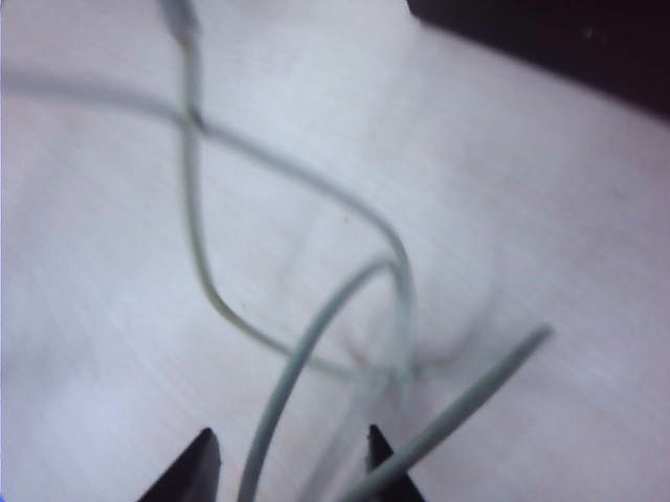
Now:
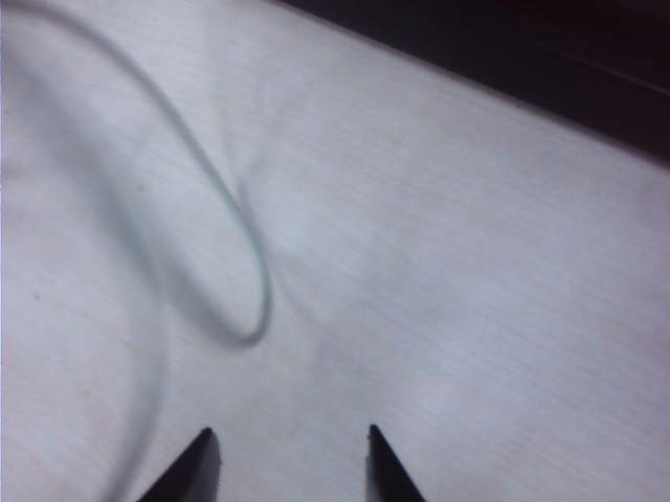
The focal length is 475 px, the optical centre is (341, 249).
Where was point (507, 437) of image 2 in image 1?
out of view
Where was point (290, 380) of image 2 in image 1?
[477, 426]
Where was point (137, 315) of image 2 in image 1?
[330, 336]
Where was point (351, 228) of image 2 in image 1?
[557, 281]
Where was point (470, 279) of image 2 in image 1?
out of view
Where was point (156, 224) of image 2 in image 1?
[355, 254]
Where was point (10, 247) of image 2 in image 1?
[226, 260]
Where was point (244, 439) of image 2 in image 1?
[423, 476]
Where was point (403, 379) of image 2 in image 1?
[606, 449]
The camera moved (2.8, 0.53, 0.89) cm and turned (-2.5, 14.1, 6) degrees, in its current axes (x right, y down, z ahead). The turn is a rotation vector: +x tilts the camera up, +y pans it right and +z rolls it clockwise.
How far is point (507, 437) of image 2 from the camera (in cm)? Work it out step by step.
Match in image 1: out of view, so can't triangulate
Depth ≈ 14.7 cm
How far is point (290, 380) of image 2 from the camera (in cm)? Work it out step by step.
Match in image 1: (477, 426)
Lens distortion: small
Without the rotation = (477, 426) rotated by (2.5, -14.1, -6) degrees = (371, 388)
Disparity in x = 371 − 290 = 81 px
Pixels from centre = 371 − 341 = 30 px
Depth = (focal length × move right − pixels from centre × move ahead) / disparity = (475 × 2.8 − 30 × 0.89) / 81 = (1330 − 26.7) / 81 = 1303.3 / 81 = 16.1 cm
